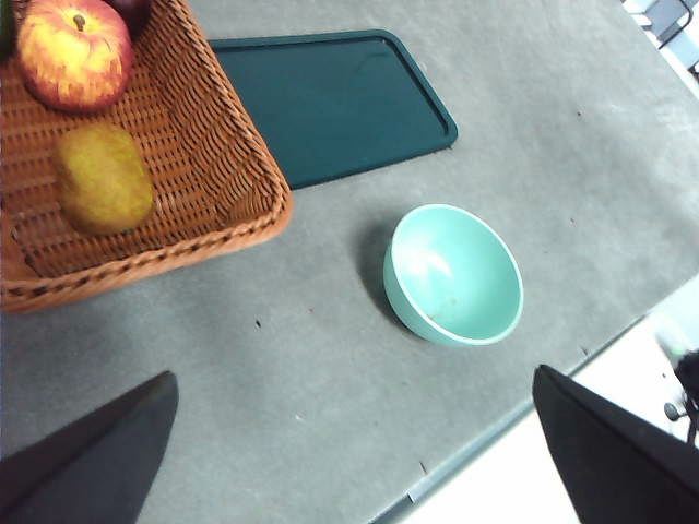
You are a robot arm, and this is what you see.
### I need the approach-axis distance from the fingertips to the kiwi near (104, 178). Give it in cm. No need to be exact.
It's 19 cm.

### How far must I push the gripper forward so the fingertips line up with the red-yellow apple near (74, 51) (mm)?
Around 234 mm forward.

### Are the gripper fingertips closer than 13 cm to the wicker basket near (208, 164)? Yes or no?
No.

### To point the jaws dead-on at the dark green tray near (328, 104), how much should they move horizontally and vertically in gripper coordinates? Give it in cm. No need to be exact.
The sideways and vertical offset from the gripper's axis to the dark green tray near (328, 104) is 3 cm left and 5 cm up.

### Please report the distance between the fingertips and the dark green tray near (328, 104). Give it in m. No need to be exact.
The fingertips are 0.41 m from the dark green tray near (328, 104).

